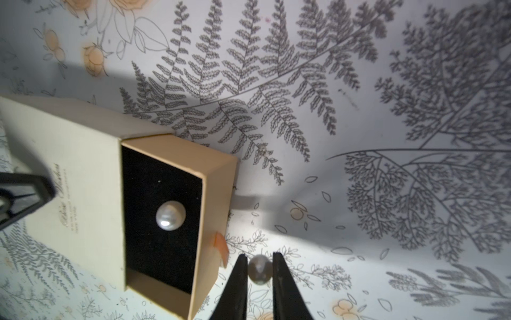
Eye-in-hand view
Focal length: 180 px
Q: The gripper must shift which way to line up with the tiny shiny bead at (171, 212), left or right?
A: left
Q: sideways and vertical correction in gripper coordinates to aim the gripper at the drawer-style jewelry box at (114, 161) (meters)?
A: left: 0.069 m, up: 0.050 m
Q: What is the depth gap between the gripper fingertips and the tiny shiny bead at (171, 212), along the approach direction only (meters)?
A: 0.005 m
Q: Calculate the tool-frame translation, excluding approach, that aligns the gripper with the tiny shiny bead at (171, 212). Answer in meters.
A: left: 0.043 m, up: 0.028 m
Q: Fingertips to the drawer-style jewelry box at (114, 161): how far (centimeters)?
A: 8.6 cm
